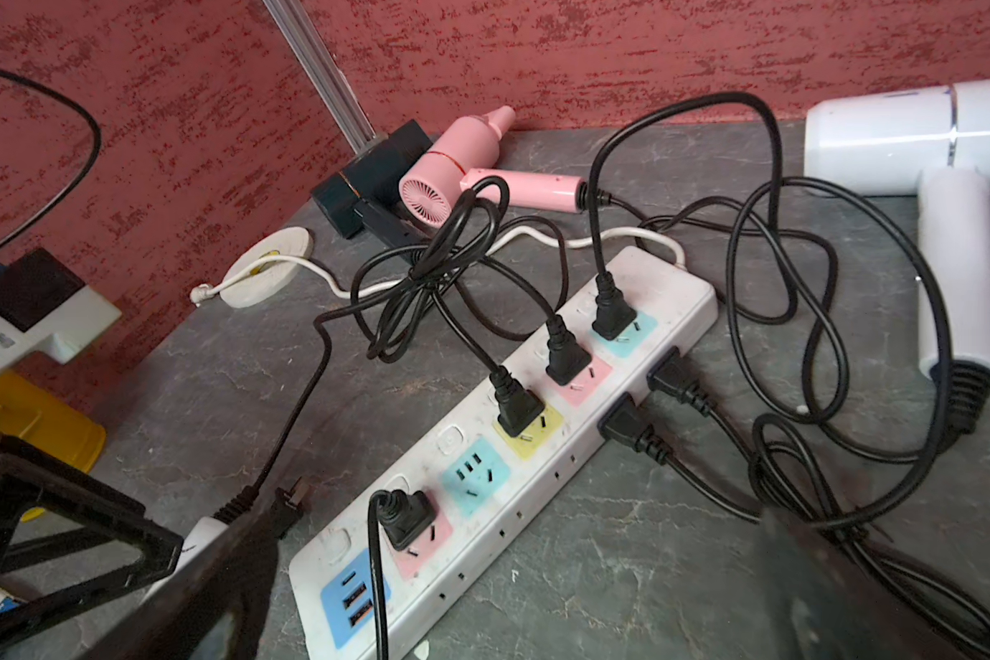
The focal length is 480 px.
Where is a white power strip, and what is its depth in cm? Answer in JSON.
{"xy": [488, 476], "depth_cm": 27.9}
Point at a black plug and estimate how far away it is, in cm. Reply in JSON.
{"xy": [521, 407], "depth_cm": 28.8}
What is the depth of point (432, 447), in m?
0.308
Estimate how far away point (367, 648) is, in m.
0.240
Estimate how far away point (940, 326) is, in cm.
22.0
